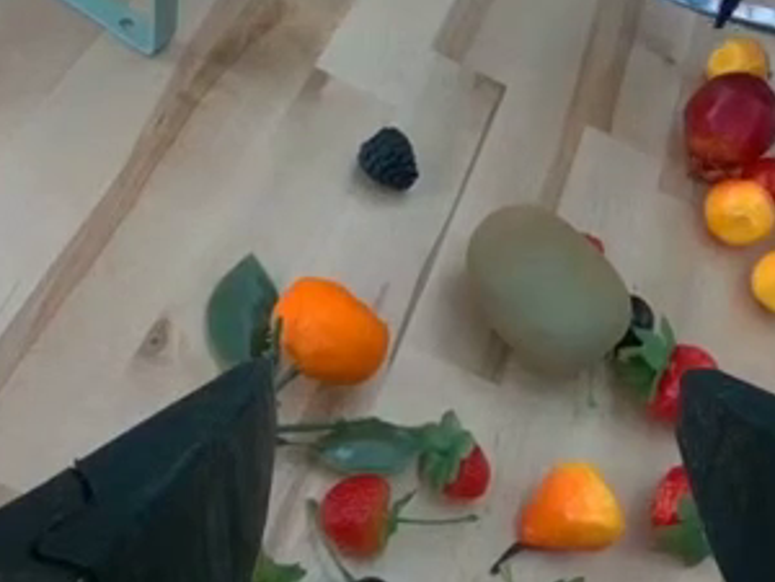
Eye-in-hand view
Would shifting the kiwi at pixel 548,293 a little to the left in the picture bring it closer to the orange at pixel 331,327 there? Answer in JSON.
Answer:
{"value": "yes"}
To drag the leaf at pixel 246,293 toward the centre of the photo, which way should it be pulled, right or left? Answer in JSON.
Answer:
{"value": "right"}
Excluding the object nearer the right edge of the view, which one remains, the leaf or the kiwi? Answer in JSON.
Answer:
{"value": "the leaf"}
